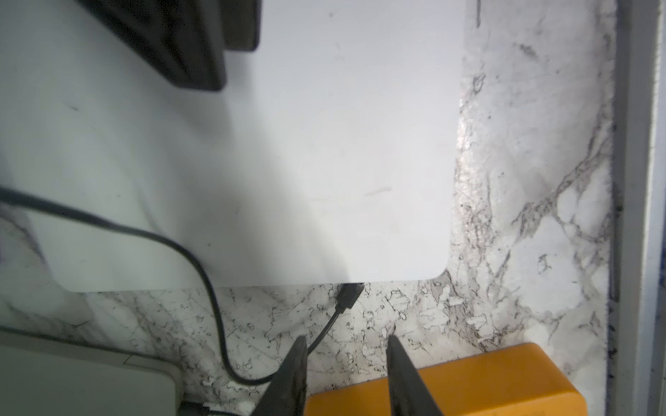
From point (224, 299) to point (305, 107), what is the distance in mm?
110

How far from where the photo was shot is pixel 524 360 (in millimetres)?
132

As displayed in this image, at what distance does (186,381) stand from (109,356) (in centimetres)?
4.6

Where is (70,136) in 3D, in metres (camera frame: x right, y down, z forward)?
(-0.110, -0.028, 0.104)

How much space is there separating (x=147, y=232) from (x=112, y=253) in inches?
0.90

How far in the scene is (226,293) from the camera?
13.8cm

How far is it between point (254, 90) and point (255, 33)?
0.025 m

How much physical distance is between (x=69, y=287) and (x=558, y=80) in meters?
0.256

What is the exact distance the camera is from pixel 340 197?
0.106m

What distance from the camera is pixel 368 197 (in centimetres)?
10.5

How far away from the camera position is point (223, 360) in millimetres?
145

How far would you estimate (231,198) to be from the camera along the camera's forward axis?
0.108 meters

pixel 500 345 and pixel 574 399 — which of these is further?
pixel 500 345

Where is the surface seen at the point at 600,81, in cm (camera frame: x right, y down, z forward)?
(12.3, -5.4, 10.6)

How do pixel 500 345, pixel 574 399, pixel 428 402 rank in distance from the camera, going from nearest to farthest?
pixel 428 402, pixel 574 399, pixel 500 345

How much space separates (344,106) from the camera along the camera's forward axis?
0.096m

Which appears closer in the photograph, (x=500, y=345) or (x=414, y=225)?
(x=414, y=225)

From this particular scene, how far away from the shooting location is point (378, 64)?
0.300 ft

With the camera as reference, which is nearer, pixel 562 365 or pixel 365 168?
pixel 365 168

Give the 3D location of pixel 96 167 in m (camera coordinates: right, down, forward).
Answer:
(-0.103, -0.016, 0.107)

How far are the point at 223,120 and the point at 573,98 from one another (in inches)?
6.22

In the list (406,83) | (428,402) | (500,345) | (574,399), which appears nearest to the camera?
(428,402)

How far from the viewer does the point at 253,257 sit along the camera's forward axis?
0.116 metres
